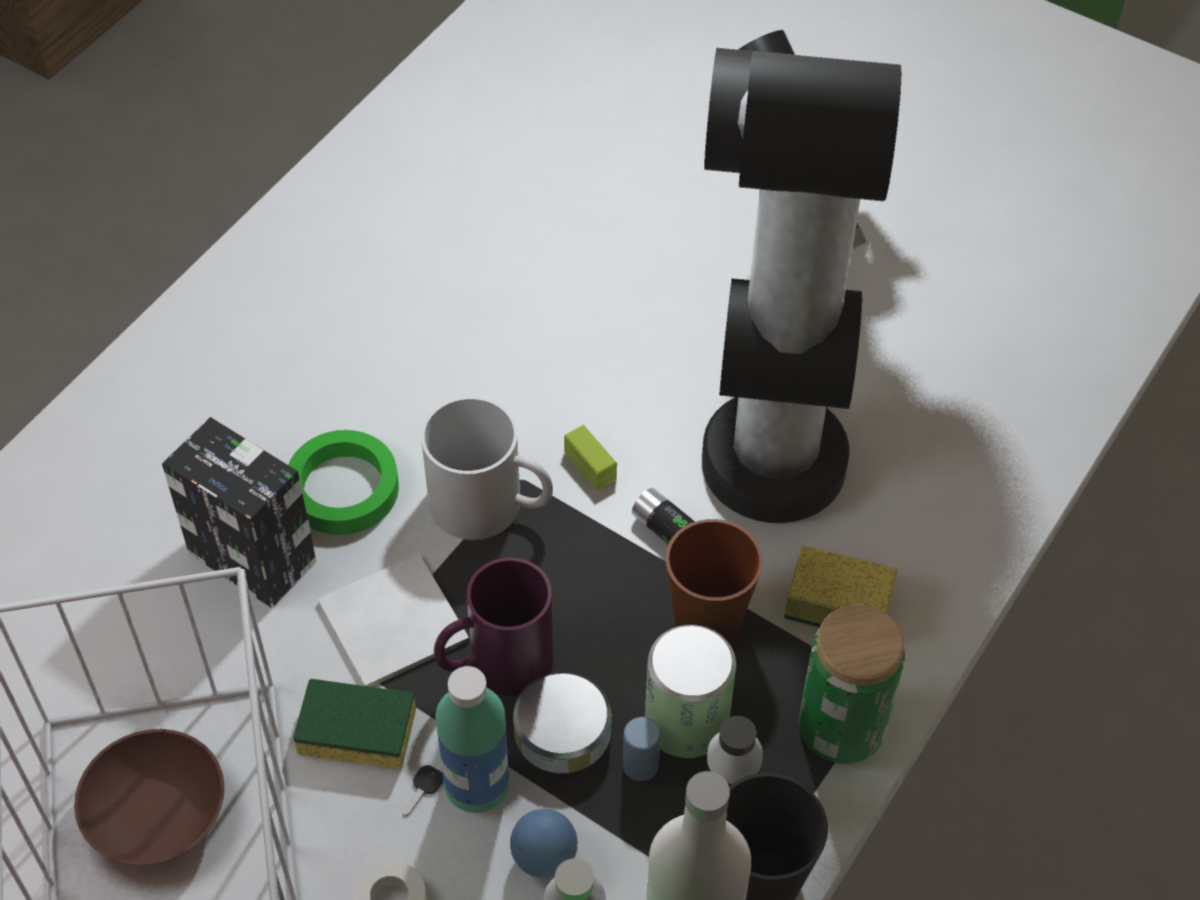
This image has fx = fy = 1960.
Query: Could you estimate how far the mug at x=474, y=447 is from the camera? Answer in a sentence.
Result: The mug at x=474, y=447 sits about 1.87 metres away.
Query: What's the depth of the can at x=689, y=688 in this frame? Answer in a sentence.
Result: The camera is 1.63 metres from the can at x=689, y=688.
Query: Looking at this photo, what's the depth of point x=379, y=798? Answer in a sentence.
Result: The camera is 1.69 metres from point x=379, y=798.
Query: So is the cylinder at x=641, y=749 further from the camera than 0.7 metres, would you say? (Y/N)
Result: Y
